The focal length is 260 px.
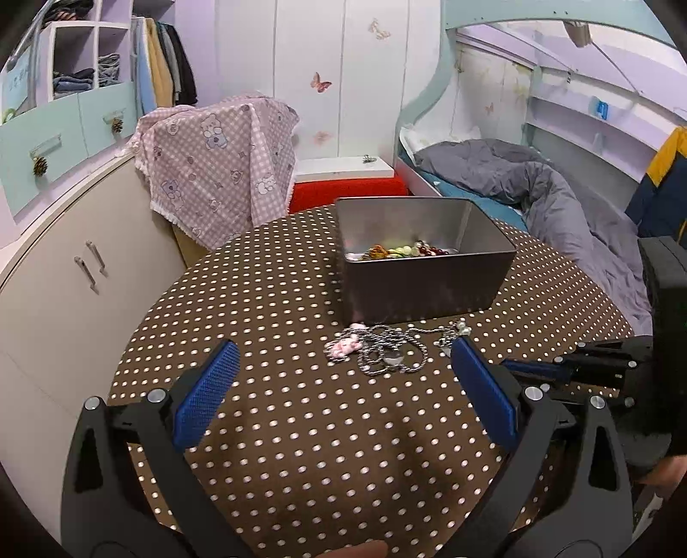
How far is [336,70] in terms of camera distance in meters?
1.237

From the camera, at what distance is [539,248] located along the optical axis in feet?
0.994

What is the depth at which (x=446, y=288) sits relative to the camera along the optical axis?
7.54 inches

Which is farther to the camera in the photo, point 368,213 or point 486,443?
point 368,213

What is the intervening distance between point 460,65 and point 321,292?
186.8cm

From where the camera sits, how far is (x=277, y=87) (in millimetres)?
1244

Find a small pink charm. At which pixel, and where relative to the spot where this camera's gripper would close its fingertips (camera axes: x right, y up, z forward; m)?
(341, 347), offset (-0.002, -0.023, 0.053)

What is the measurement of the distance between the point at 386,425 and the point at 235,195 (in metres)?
0.916

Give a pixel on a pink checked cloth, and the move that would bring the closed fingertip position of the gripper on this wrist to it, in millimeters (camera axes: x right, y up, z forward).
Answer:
[219,172], offset (-443, 366, 694)

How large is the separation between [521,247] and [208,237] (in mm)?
1020

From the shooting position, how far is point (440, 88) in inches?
52.89

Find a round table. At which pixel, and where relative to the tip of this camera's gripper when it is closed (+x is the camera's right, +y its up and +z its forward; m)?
[275, 301], offset (-0.061, 0.004, 0.097)

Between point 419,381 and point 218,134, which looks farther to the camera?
point 218,134

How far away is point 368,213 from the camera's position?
24.5cm

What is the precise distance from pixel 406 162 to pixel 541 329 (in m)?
1.478

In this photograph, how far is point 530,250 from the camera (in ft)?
0.975

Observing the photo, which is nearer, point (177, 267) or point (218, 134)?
point (218, 134)

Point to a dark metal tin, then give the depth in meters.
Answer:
(425,275), 0.180 meters

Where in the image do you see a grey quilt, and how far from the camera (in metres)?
[550, 193], 0.758 metres

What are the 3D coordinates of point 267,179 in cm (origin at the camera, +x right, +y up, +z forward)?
(-26.2, 29.3, 83.6)

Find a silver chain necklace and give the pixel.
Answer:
(393, 352)

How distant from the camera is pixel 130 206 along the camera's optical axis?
0.657 metres

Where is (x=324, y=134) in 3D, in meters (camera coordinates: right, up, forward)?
(-0.126, 0.810, 1.488)
